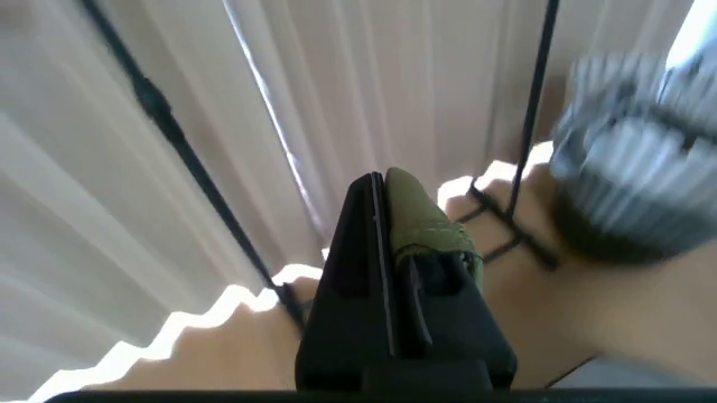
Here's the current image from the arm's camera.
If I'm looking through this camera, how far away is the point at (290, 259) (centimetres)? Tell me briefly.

115.1 centimeters.

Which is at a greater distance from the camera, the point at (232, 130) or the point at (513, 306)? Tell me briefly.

The point at (513, 306) is further.

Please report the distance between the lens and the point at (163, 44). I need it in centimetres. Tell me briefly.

63.1 centimeters.

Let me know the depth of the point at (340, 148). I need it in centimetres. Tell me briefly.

Maybe 93.4 centimeters.

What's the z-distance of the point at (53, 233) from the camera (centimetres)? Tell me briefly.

Roughly 77.2 centimeters from the viewpoint.

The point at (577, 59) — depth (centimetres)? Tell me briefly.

That's 107.6 centimeters.

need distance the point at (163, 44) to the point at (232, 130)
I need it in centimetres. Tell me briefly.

roughly 20.2 centimeters

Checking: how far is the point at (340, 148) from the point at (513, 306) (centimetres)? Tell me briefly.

Estimated: 65.7 centimeters.

